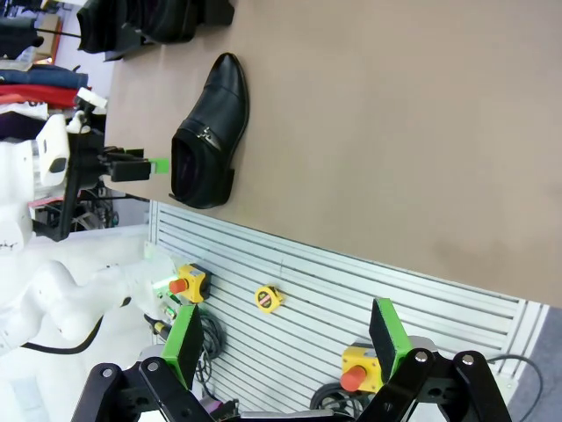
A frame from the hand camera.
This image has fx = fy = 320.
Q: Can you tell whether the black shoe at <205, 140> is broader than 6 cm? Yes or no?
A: yes
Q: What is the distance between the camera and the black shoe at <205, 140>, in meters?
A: The depth is 0.484 m.
